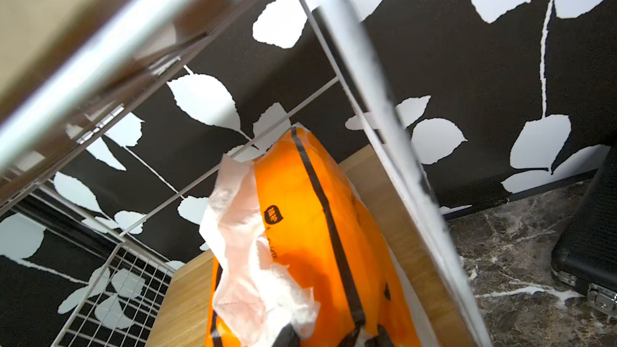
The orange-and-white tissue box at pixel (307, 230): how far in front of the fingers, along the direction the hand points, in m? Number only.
0.030
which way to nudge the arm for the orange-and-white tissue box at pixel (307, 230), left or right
left
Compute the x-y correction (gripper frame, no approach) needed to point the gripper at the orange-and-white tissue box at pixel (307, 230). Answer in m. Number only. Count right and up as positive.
(-0.010, 0.022)
